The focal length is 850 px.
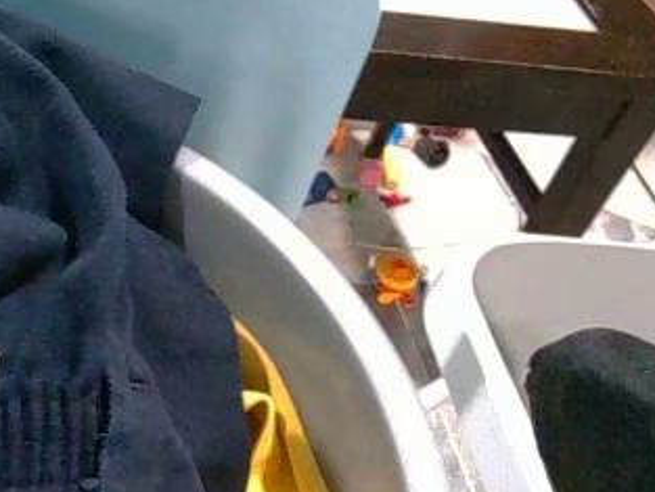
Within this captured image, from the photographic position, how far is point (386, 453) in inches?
9.41

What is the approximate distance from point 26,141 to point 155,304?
0.072m

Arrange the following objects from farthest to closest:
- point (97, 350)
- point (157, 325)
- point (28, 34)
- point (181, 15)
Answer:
1. point (181, 15)
2. point (28, 34)
3. point (157, 325)
4. point (97, 350)

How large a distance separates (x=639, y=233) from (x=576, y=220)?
48.8 cm

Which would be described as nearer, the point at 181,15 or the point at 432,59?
the point at 181,15

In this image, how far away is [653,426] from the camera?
0.271 ft

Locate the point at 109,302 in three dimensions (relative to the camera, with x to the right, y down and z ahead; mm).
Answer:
(-43, 11, 162)

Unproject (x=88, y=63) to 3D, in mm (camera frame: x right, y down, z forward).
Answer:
(-80, -61, 281)

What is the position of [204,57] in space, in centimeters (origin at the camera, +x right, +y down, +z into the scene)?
(-4.9, -7.3, 33.6)

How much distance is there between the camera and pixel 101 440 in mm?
141

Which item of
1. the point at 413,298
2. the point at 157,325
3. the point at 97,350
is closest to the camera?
the point at 97,350

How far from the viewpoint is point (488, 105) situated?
2.499ft

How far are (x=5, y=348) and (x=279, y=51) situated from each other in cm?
22.4

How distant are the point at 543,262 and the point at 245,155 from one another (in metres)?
0.269

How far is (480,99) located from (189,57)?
1.499 ft

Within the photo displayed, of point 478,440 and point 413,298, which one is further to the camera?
point 413,298

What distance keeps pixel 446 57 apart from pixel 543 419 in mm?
632

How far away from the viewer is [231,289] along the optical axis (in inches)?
11.31

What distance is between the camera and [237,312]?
0.286 meters

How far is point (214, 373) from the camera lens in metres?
0.241

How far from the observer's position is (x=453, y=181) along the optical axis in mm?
1322

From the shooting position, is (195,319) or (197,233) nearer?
(195,319)

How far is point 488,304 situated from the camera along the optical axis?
0.523m
